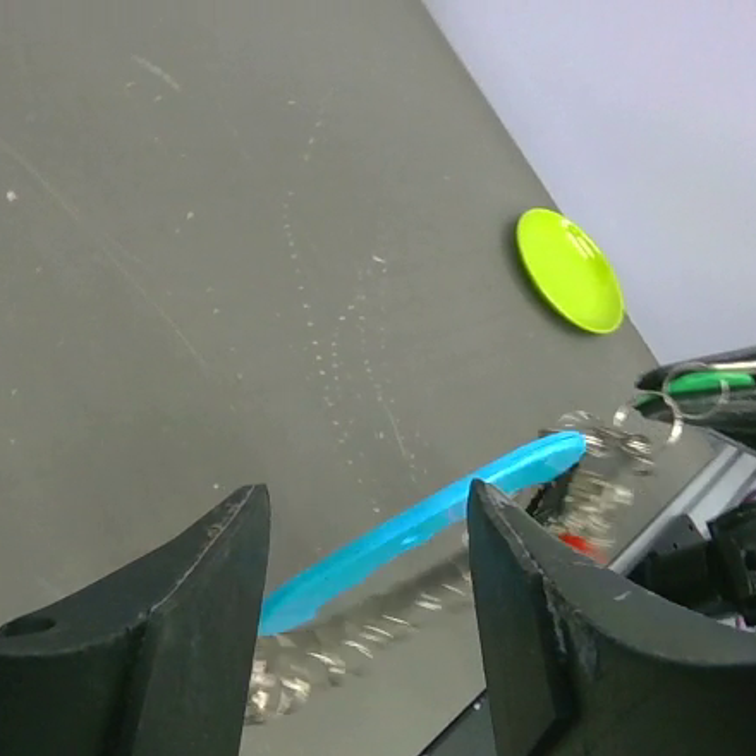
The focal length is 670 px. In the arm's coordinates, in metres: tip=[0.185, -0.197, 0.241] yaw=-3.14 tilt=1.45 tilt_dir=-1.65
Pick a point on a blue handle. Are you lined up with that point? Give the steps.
Blue handle: at (533, 464)
Spot straight below the gripper: (106, 670)
Gap right in the picture: about 0.071 m
Gap up in the picture: about 0.035 m
Picture right, in the arm's axes = (cos(yaw), sin(yaw)) = (cos(-3.14), sin(-3.14)) = (-1.000, -0.002)
Picture up, in the arm's axes = (-sin(yaw), cos(yaw)) = (0.002, -1.000)
Move = gap right * picture right + gap up * picture up = 0.071 * (-1.000, -0.002) + 0.035 * (0.002, -1.000) = (-0.071, -0.035) m
Target = tip + move = (0.185, -0.197) + (-0.071, -0.035) = (0.114, -0.232) m
Length of the move = sqrt((-0.071)^2 + (-0.035)^2) = 0.079 m
Lined up (within 0.02 m)? 0.079 >= 0.02, so no
